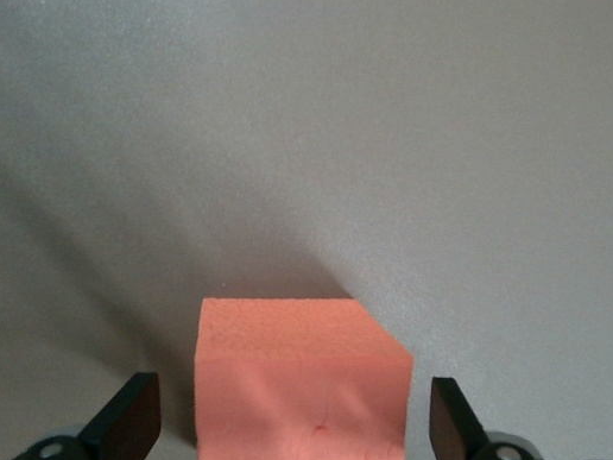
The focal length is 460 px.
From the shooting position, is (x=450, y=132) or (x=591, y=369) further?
(x=591, y=369)

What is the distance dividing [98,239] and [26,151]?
36 mm

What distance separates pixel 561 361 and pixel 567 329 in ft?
0.048

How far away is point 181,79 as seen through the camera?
0.161m

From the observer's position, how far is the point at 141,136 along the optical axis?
0.161 m

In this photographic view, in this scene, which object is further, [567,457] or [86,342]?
[567,457]

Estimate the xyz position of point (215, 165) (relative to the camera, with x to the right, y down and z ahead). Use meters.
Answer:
(-0.032, -0.023, 0.166)

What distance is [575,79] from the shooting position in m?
0.187

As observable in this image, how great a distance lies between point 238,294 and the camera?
0.560 feet

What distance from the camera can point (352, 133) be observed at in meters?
0.173

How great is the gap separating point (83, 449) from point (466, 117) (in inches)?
6.59

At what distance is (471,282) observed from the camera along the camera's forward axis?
0.187m

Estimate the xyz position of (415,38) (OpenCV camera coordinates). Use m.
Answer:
(0.042, -0.073, 0.174)

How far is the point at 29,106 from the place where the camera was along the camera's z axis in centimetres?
15.4

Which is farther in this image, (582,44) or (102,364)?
(582,44)

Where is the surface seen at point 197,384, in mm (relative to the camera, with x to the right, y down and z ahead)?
(-27, 38, 115)

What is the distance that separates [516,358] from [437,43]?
0.135 metres

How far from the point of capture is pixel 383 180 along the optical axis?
0.580ft

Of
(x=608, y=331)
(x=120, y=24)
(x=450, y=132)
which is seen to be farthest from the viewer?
(x=608, y=331)

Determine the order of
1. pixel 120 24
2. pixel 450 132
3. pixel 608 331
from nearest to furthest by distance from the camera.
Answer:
pixel 120 24
pixel 450 132
pixel 608 331

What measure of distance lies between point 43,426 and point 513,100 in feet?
0.706

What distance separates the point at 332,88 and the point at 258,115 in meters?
0.029

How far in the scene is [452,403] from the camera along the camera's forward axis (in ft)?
0.421
